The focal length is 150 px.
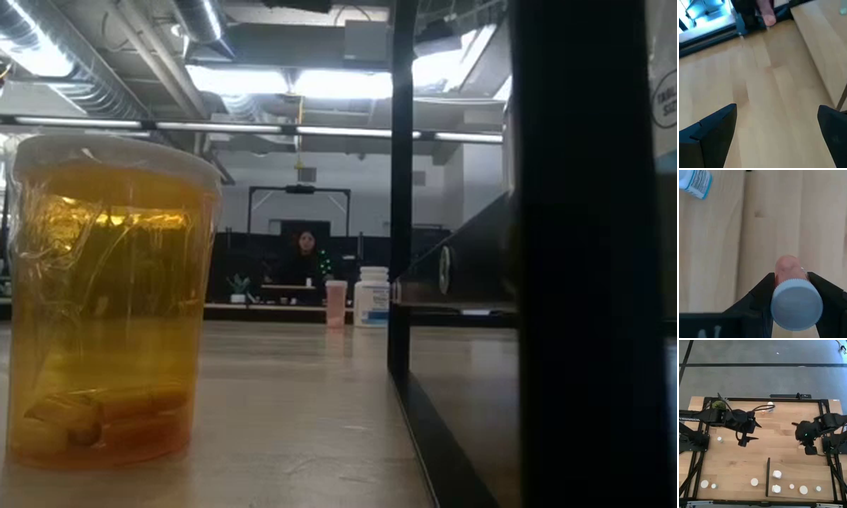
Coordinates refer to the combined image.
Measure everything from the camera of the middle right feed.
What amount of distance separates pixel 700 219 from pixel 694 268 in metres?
0.093

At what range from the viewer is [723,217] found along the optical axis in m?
0.288

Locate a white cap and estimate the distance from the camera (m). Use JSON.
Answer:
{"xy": [797, 305], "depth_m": 0.072}

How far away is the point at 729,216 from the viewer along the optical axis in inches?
11.27

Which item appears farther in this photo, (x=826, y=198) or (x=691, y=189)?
(x=826, y=198)

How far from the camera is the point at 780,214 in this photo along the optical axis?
315 millimetres

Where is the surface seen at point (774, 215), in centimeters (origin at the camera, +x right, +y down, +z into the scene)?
(2.5, -8.2, 31.7)

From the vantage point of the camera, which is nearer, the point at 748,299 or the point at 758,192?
the point at 748,299

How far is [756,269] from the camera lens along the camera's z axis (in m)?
0.331

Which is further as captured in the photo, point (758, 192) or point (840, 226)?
point (758, 192)

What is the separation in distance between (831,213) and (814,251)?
85 mm

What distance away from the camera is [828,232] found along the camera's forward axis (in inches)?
11.90

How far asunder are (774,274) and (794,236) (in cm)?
22.7

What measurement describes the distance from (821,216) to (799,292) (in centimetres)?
27.0

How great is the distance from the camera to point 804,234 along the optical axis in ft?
1.017

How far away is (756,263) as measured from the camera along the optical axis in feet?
1.082

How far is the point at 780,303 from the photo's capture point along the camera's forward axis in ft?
0.240

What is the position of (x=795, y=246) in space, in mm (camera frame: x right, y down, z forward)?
(67, -15, 315)
